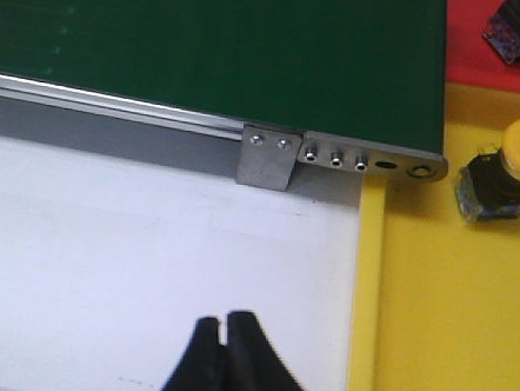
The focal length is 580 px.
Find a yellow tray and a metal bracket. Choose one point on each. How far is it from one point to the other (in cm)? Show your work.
Yellow tray: pixel (474, 380), depth ≈ 33.0 cm
Metal bracket: pixel (267, 150), depth ≈ 33.3 cm
Gap in the image plane ≈ 17.5 cm
Depth gap = 33.3 - 33.0 = 0.3 cm
Total distance = √(gap in the image plane² + depth gap²) = √(17.5² + 0.3²) = 17.5 cm
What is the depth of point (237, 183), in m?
0.38
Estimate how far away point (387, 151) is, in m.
0.31
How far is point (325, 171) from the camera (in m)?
0.39
